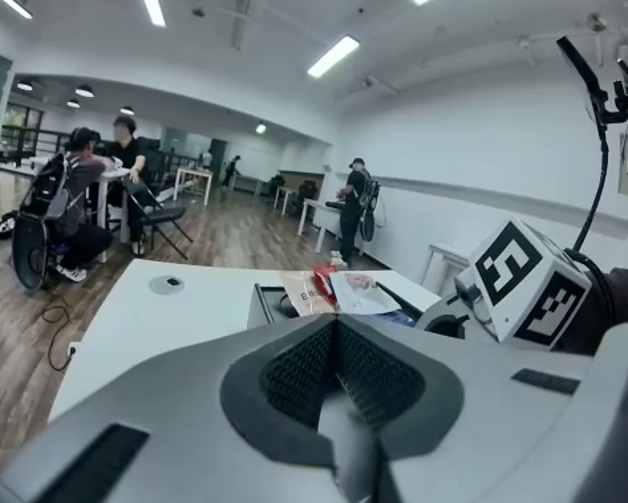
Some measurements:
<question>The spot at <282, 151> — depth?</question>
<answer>217.0 in</answer>
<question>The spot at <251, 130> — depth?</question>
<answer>195.9 in</answer>
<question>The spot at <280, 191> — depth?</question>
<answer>225.5 in</answer>
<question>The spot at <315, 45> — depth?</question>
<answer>88.1 in</answer>
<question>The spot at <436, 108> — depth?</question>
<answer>81.4 in</answer>
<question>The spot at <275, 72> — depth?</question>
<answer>120.7 in</answer>
